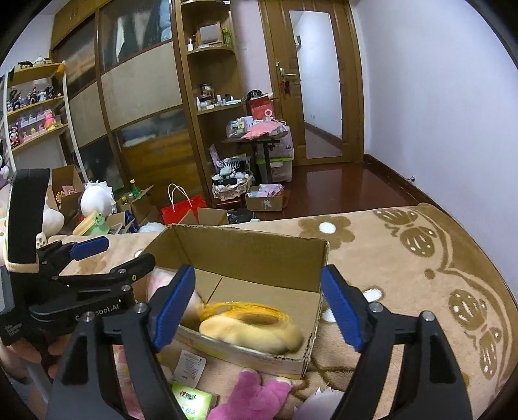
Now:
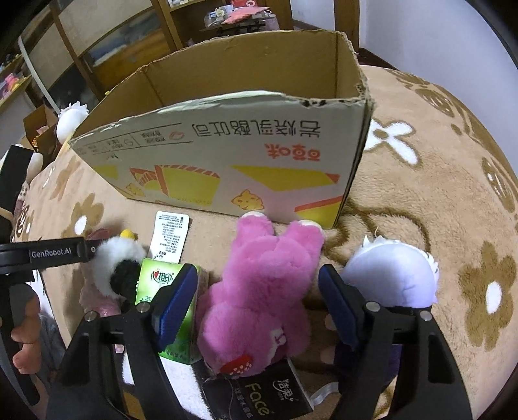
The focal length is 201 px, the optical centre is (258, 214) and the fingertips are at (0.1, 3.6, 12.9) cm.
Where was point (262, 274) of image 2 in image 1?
[249, 407]
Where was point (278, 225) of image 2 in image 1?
[265, 374]
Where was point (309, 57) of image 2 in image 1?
[303, 255]
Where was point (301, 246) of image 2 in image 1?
[274, 395]
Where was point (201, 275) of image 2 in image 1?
[212, 397]
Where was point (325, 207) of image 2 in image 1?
[292, 375]
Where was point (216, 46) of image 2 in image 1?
[234, 234]
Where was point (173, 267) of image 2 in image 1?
[195, 392]
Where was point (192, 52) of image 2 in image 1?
[214, 231]
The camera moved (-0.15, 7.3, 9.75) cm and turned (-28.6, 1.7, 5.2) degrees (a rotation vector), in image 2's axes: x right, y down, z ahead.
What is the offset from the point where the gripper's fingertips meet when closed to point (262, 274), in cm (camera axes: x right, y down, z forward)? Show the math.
In image 1: (249, 407)
Lens distortion: too large to triangulate
Depth ≈ 9.8 cm
Right of the camera = (x - centre x) * depth / focal length = (262 - 258) * 9.8 / 201 = 0.2 cm
Down from the camera = (y - centre y) * depth / focal length = (274 - 214) * 9.8 / 201 = 2.9 cm
Offset = (right, down, depth) - fingertips = (0.2, 2.9, 9.8) - (0.1, 3.6, 12.9) = (0.1, -0.7, -3.1) cm
Would the fingertips close on that exact spot? maybe
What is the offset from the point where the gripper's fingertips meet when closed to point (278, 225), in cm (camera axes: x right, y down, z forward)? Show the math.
In image 1: (265, 374)
Lens distortion: too large to triangulate
Depth ≈ 15.8 cm
Right of the camera = (x - centre x) * depth / focal length = (278 - 258) * 15.8 / 201 = 1.6 cm
Down from the camera = (y - centre y) * depth / focal length = (225 - 214) * 15.8 / 201 = 0.9 cm
Offset = (right, down, depth) - fingertips = (1.6, 0.9, 15.8) - (0.1, 3.6, 12.9) = (1.5, -2.7, 2.9) cm
Would the fingertips close on that exact spot? no
